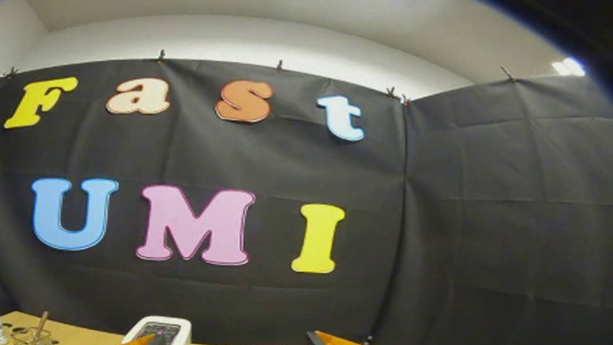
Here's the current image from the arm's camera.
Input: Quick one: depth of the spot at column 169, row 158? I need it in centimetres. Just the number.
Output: 78.2
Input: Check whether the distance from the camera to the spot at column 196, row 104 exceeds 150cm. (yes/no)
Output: No
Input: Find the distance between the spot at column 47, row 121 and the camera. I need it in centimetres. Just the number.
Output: 61.8
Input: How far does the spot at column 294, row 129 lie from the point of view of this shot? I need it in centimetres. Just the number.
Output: 93.8
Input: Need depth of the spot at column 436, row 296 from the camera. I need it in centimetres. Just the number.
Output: 75.2
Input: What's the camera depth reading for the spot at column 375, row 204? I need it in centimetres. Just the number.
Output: 96.7
